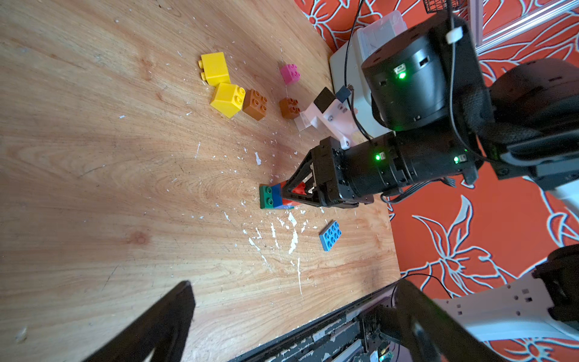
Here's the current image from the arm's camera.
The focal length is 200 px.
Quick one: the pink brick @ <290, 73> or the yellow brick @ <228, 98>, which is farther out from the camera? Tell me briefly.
The pink brick is the farther one.

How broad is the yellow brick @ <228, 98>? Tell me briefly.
Somewhere near 4.0 centimetres.

